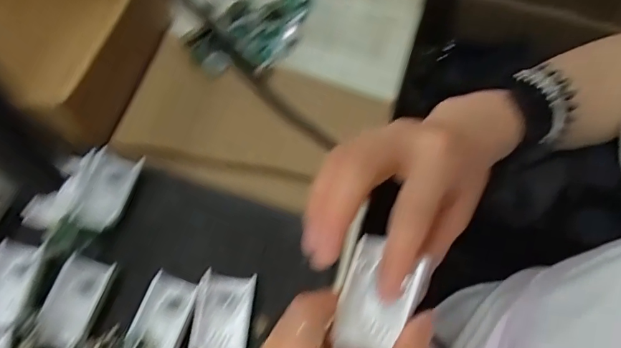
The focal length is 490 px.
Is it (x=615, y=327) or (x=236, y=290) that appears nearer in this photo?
(x=615, y=327)

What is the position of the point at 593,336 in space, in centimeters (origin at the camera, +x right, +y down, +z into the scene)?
(13.7, 7.9, 23.1)

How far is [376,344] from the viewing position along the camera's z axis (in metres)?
0.241

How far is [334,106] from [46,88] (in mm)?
327

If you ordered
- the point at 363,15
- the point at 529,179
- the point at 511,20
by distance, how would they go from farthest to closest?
1. the point at 511,20
2. the point at 363,15
3. the point at 529,179

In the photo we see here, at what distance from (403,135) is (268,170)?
186 mm

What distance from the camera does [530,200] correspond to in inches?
12.52

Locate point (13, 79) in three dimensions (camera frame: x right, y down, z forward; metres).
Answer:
(-0.325, -0.103, 0.540)

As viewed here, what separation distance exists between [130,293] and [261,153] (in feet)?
0.492

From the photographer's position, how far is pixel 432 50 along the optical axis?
760 mm

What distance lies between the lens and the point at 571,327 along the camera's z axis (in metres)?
0.243

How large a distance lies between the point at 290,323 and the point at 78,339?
195 millimetres

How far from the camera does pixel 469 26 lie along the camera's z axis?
2.446ft

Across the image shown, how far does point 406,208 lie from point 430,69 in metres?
0.618

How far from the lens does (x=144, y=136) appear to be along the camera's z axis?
0.430 m

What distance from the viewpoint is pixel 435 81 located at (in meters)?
0.812

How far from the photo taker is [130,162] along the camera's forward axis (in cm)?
40.1

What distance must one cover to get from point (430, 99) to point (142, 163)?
47.6 cm

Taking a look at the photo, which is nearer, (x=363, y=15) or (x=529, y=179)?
(x=529, y=179)

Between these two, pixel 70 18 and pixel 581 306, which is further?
pixel 70 18

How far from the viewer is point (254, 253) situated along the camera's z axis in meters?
0.373

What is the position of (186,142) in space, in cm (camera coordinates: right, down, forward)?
(-10.8, -2.7, 42.3)

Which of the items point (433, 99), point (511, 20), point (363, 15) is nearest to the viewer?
point (363, 15)
